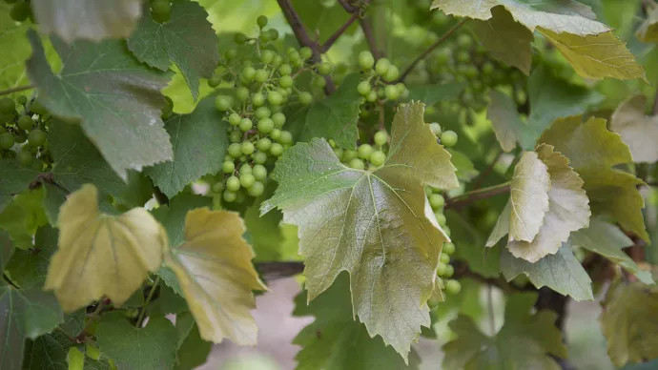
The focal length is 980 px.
| width across the grape bunch seen at <259, 107> (centimeters) | 6 |
| estimated depth of the vine stem seen at <431, 49> (centimeters) | 73 |
| width of the grapevine leaf seen at <370, 225> (centimeters) | 14 |
| the grape bunch seen at <259, 107> / the vine stem seen at <431, 49> distance (centimeters) | 16 |
| the grape bunch seen at <259, 107> tip-to-tip length (centimeters) | 12 |
| depth of the grapevine leaf seen at <370, 225> (centimeters) | 60 |
| range to the yellow-green leaf seen at <217, 276> (centimeters) | 54 |
| the grape bunch seen at <259, 107> depth value (centimeters) | 65 |
